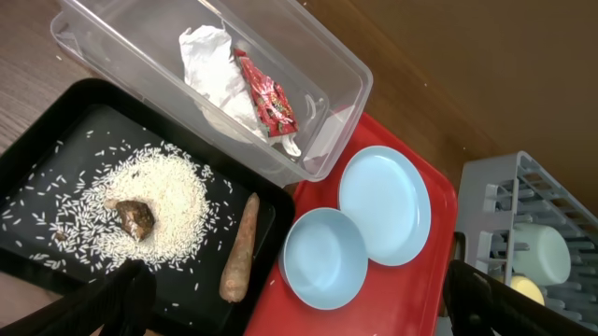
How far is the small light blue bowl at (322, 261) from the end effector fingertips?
328 millimetres
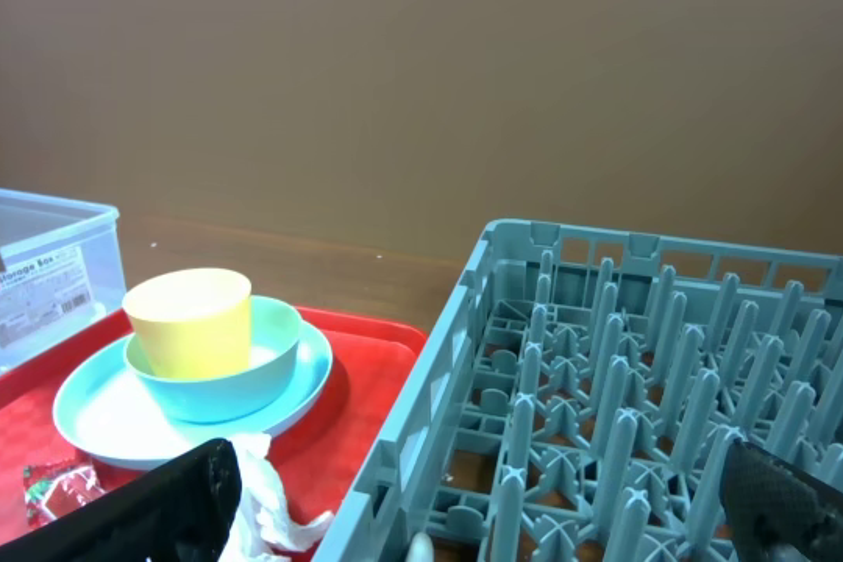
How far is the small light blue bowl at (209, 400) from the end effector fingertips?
292 millimetres
